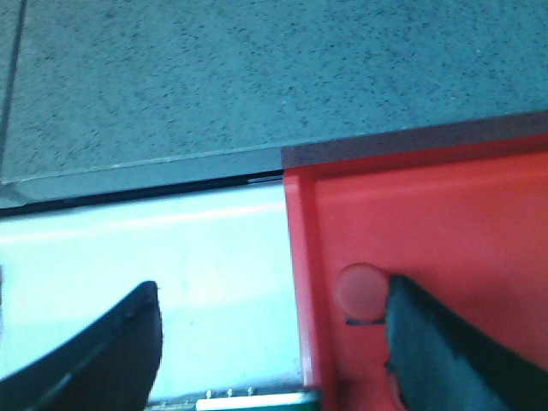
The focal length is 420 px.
Q: Estimate how far the red plastic tray at <454, 218> sits to the left or right of the gripper tips.
A: 144 mm to the right, roughly.
